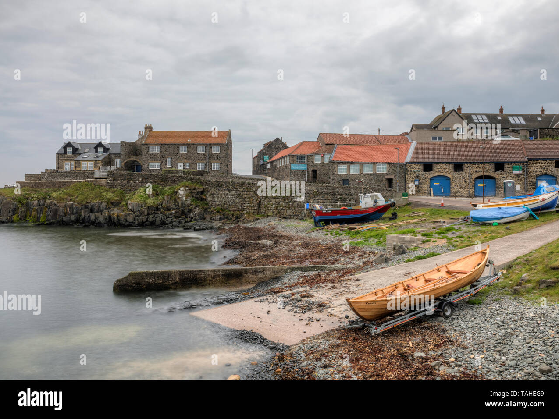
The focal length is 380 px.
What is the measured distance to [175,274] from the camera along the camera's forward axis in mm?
15526

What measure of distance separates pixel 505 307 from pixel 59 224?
46423 mm

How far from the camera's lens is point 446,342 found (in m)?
8.01

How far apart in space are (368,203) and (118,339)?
23.0 metres

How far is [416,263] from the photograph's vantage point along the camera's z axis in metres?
14.4

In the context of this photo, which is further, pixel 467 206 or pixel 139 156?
pixel 139 156

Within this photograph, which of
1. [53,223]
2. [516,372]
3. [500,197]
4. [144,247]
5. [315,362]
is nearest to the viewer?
[516,372]

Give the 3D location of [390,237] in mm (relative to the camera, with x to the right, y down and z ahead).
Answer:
(5515, 1400, 18618)

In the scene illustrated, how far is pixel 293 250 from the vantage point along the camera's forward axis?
22.0 m

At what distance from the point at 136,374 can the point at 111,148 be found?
194ft

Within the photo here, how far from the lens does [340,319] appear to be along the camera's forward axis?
10.1m

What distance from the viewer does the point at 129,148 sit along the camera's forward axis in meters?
59.0

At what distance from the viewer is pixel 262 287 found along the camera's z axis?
48.9 feet

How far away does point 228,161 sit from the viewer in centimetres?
5816

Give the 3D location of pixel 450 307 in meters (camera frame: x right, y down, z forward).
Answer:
(4.25, 2.44, 9.37)

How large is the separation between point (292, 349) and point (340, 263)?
865 cm

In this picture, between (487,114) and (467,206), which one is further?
(487,114)

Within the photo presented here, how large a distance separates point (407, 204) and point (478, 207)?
28.0 feet

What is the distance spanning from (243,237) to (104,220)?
832 inches

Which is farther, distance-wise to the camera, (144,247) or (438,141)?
(438,141)

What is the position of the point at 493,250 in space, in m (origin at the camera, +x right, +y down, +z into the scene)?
(8.35, 1.62, 14.68)

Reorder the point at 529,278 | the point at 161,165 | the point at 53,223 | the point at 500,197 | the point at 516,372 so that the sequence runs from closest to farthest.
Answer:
the point at 516,372
the point at 529,278
the point at 500,197
the point at 53,223
the point at 161,165

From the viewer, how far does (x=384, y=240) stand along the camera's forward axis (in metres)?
20.4
